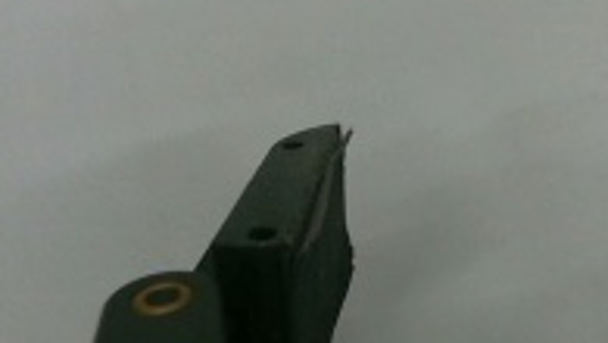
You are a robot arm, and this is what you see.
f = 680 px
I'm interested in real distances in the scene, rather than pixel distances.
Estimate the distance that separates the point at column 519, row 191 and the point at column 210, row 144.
~2.5 inches
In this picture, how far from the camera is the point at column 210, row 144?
~5.6 inches
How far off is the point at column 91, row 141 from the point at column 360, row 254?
~2.2 inches
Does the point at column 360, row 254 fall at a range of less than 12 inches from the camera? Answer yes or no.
yes
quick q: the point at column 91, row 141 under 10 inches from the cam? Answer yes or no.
yes
